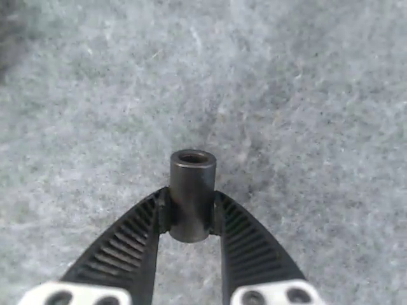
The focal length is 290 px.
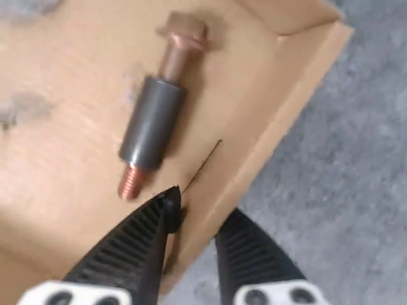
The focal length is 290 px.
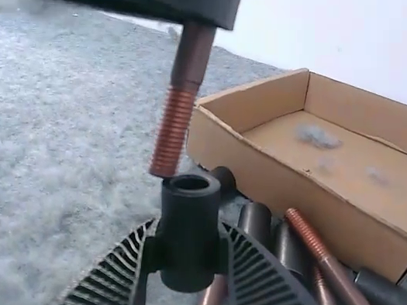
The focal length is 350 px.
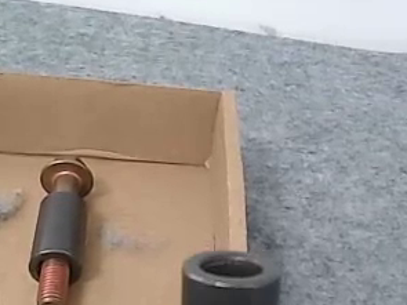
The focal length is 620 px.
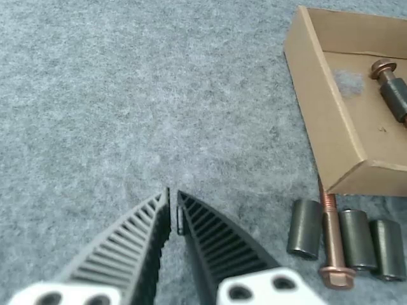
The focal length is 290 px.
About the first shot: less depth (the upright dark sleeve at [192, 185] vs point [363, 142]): The upright dark sleeve at [192, 185]
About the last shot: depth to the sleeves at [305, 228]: 16.1 cm
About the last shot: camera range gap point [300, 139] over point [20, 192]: 4.0 cm
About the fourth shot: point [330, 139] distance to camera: 39.9 cm
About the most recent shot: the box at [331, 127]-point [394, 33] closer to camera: The box at [331, 127]
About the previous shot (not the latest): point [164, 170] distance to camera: 35.6 cm
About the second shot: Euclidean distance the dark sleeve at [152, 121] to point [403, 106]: 12.4 cm
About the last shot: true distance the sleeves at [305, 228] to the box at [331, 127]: 6.2 cm
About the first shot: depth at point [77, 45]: 12.8 cm
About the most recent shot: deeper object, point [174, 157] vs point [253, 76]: Point [253, 76]
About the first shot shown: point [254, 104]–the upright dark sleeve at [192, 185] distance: 4.9 cm
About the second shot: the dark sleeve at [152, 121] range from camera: 13.0 cm
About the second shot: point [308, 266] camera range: 16.9 cm
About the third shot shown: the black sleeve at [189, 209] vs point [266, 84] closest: The black sleeve at [189, 209]
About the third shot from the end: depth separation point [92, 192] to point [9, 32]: 21.6 cm
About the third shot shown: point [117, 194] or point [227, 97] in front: Point [117, 194]
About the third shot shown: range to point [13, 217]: 19.3 cm
